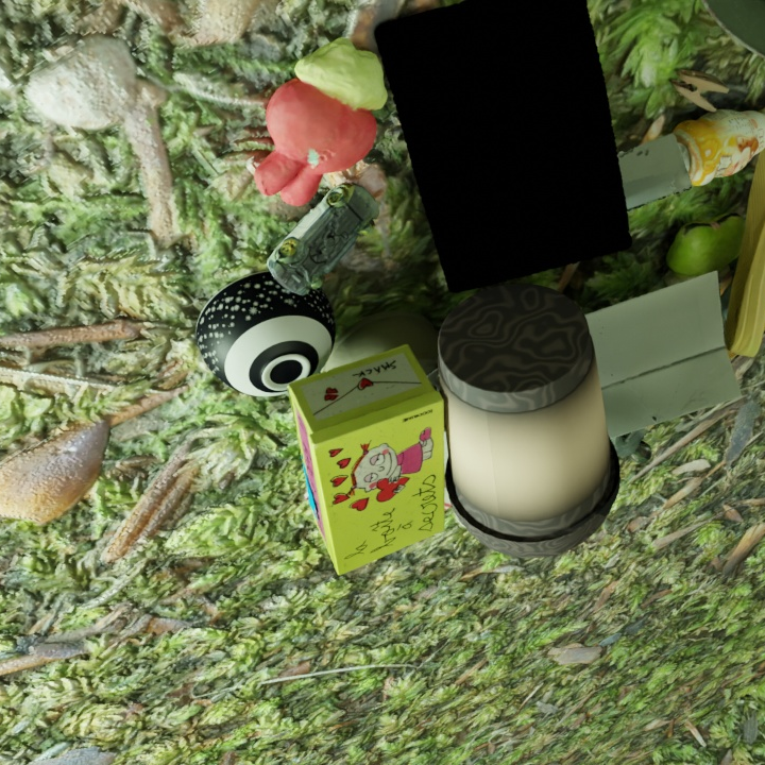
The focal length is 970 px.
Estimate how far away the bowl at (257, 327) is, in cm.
85.2
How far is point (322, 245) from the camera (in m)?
0.79
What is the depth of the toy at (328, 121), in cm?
72.6
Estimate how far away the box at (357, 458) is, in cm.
90.6
